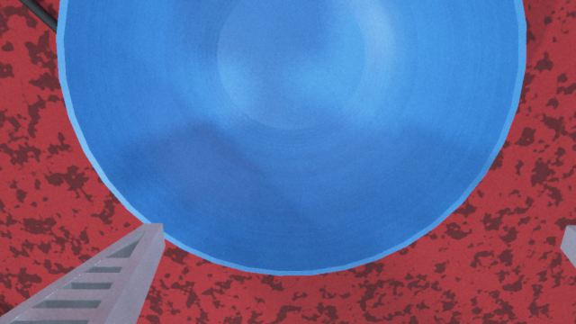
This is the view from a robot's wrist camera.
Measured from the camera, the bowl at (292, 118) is 26.2 cm away.
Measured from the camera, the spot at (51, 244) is 30.8 cm away.
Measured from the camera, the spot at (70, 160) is 28.1 cm away.
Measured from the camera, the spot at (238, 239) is 24.3 cm away.
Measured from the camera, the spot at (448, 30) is 21.6 cm away.
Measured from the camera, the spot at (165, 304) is 32.9 cm away.
